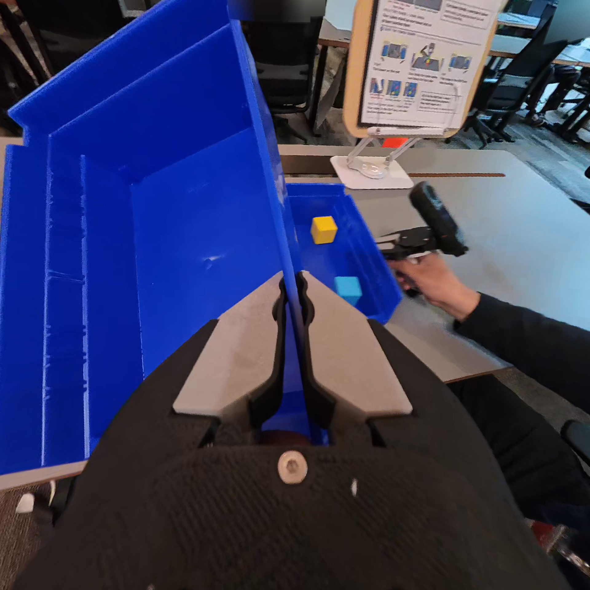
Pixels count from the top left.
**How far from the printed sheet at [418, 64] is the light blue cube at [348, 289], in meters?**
That's roughly 0.52 m.

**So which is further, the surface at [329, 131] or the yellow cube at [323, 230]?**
The surface at [329, 131], I'd say.

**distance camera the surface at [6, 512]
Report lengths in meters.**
The camera is 0.77 m from the surface at [6, 512].

